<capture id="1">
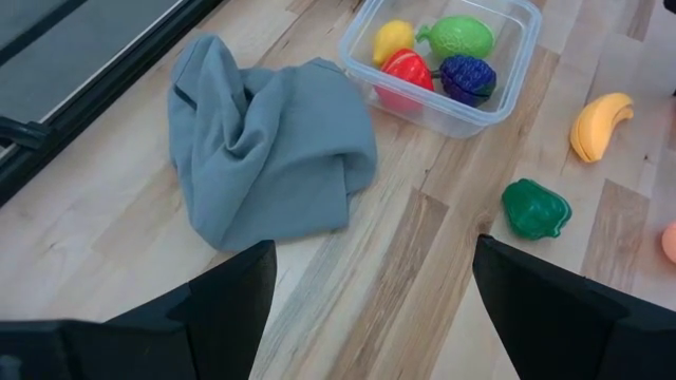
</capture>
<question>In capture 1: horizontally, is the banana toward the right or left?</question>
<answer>Right</answer>
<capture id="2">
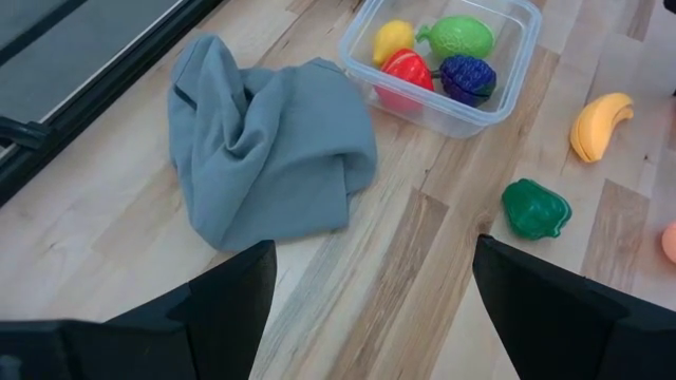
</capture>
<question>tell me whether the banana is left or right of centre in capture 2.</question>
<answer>Right</answer>
